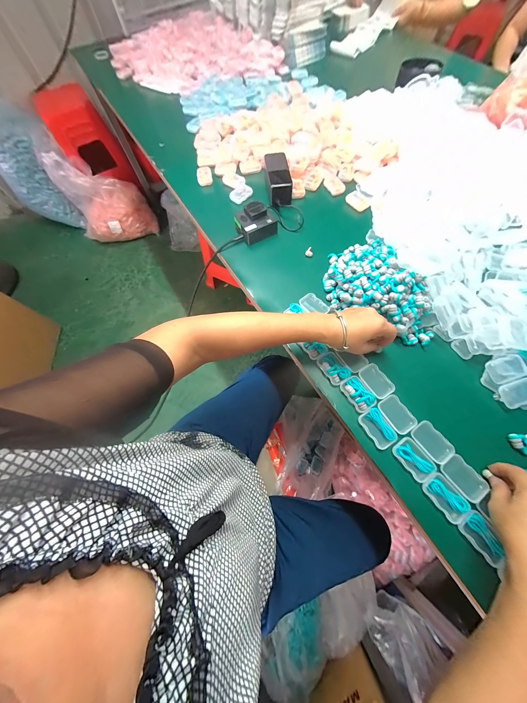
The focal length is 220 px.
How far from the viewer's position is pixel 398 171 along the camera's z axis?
21.74 inches

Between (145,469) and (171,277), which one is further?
(171,277)

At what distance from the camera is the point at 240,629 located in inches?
8.99

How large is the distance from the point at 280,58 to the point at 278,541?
4.630 ft

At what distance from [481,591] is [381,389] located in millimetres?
250

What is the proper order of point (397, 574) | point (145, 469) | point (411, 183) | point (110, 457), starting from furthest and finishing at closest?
point (397, 574) > point (411, 183) > point (145, 469) > point (110, 457)

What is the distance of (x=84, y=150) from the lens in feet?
4.740

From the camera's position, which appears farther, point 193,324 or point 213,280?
point 213,280

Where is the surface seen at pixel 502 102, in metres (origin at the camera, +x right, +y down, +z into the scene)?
(0.620, -0.644, 0.577)

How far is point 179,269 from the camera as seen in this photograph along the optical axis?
5.170 ft

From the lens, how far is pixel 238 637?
8.69 inches

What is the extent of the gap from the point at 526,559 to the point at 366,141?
32.56 inches

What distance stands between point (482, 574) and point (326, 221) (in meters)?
0.644

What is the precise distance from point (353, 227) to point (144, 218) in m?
1.542

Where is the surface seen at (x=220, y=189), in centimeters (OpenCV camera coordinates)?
(-11.6, -43.5, 60.0)

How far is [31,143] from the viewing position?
4.375 ft

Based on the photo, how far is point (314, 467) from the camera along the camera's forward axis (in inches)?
31.66

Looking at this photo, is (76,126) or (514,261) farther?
(76,126)

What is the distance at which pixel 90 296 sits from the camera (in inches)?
55.48

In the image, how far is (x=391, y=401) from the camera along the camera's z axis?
36.5cm

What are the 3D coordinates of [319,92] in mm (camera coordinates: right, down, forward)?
(175, -803, 692)

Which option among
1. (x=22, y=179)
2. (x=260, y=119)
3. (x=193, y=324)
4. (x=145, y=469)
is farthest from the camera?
(x=22, y=179)

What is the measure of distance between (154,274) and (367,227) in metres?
1.344
